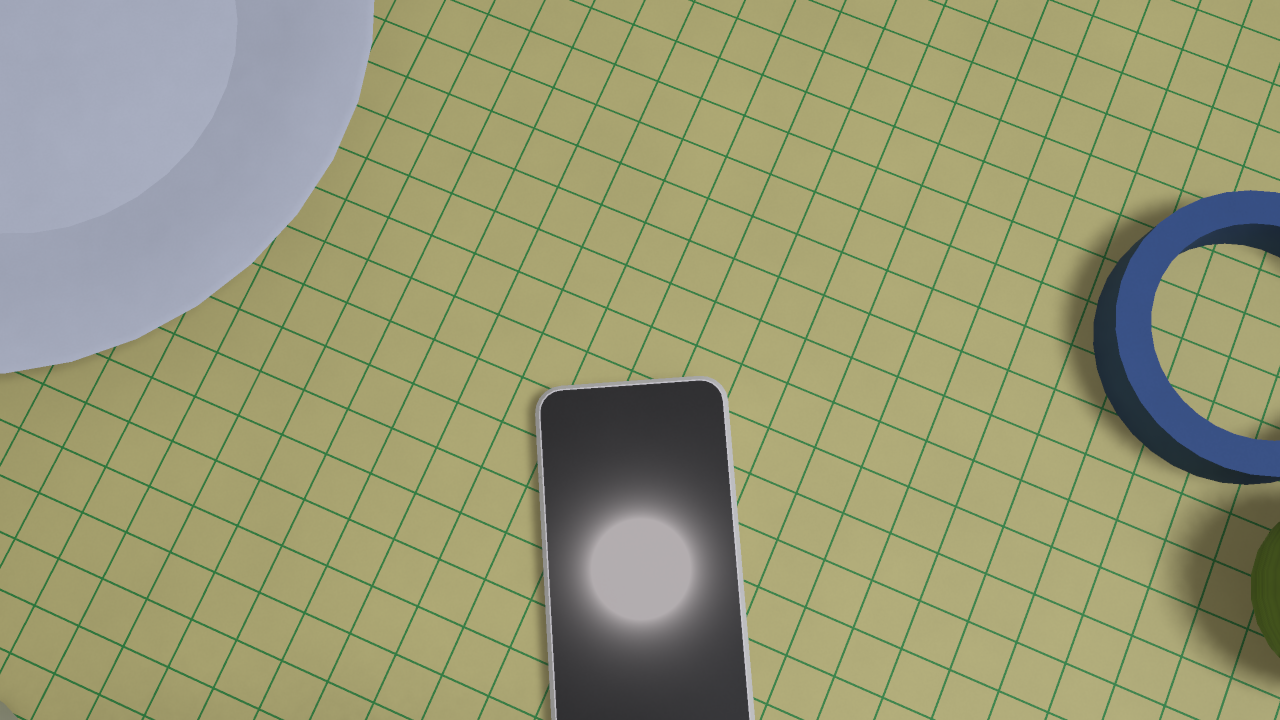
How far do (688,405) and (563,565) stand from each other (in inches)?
2.78

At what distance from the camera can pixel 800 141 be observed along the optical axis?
19.15 inches

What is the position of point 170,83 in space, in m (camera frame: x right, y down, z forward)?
(-0.177, -0.104, 0.492)

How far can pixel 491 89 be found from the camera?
49.3cm

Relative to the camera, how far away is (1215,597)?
449mm

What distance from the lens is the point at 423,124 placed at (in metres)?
0.491

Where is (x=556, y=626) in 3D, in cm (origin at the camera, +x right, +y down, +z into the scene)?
(-2.8, 9.1, 44.4)

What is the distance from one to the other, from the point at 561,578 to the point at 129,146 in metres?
0.229

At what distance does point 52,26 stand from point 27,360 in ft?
0.447

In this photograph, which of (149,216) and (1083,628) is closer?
(1083,628)

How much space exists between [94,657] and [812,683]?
0.816 ft

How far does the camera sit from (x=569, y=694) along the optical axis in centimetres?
43.9

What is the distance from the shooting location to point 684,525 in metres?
0.450

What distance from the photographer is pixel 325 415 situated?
0.469 metres

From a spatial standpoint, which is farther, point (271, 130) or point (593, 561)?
point (271, 130)

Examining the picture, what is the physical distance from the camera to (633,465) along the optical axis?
17.89 inches

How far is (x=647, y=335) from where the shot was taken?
472 millimetres

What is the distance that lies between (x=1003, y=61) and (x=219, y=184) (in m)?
0.295

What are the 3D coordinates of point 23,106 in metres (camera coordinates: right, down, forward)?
(-0.232, -0.096, 0.491)

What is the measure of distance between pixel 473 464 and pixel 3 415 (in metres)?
0.172

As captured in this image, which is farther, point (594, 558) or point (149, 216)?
point (149, 216)
